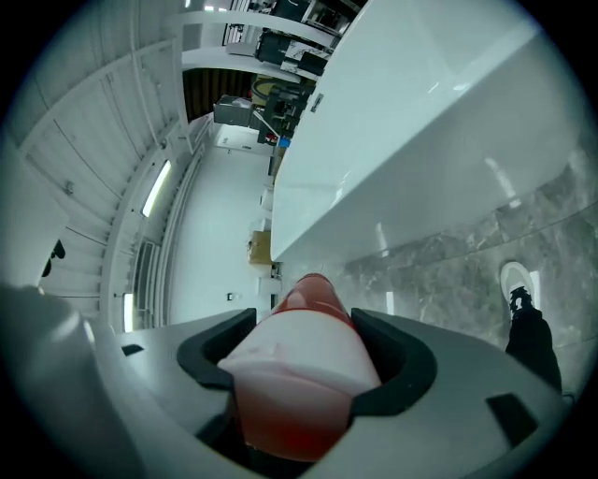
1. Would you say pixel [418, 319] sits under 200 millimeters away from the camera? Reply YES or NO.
NO.
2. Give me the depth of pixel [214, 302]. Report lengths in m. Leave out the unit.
2.696
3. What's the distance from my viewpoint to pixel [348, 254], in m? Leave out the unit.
0.785
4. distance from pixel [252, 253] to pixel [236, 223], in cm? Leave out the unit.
117.0
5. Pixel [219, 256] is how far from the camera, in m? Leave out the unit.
2.971
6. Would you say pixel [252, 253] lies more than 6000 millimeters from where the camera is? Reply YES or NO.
NO.
